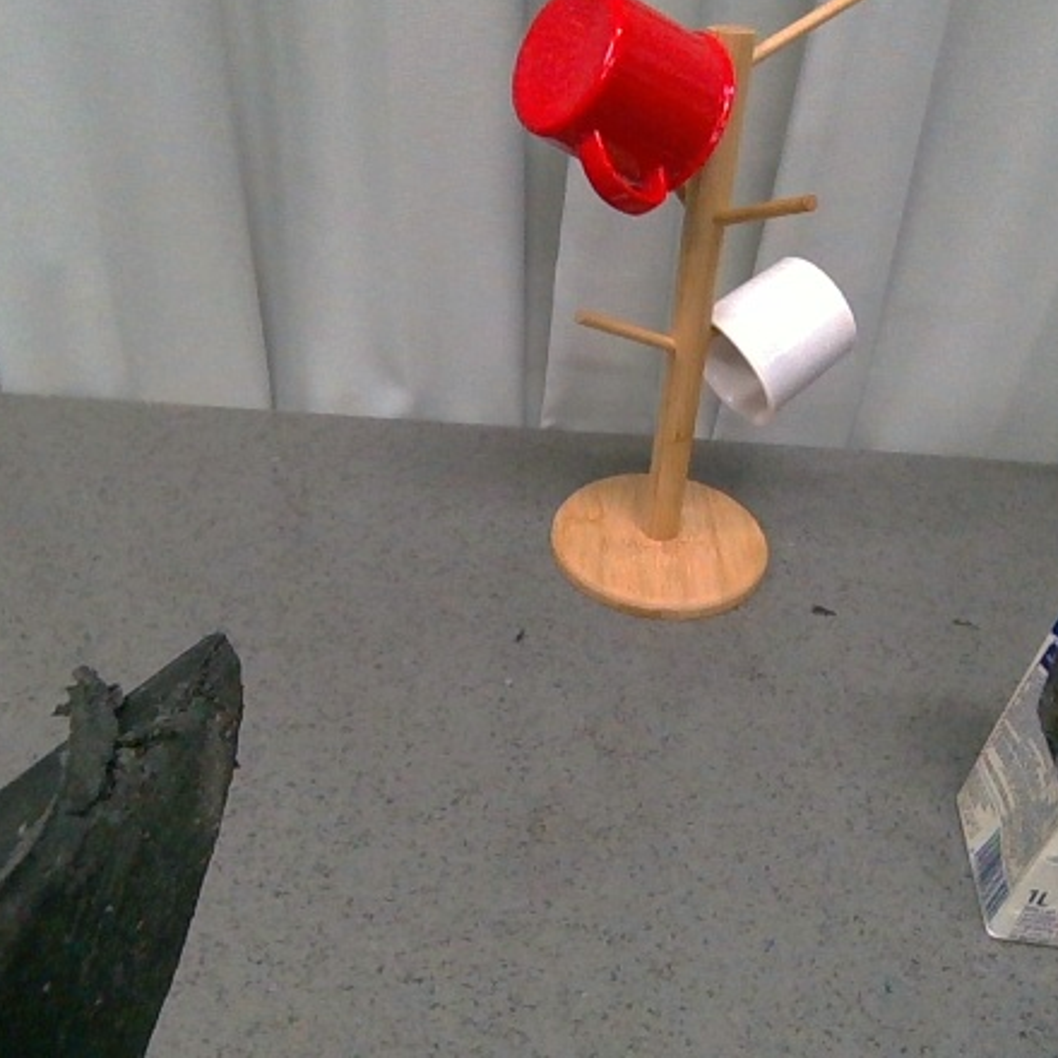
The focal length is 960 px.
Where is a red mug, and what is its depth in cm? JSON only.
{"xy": [619, 82], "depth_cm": 37.5}
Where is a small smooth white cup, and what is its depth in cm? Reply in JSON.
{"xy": [782, 325], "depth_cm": 49.8}
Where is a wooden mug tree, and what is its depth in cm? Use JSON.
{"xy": [650, 542], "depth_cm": 57.0}
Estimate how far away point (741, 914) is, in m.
0.385
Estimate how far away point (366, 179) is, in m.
0.614
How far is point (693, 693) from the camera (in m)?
0.488
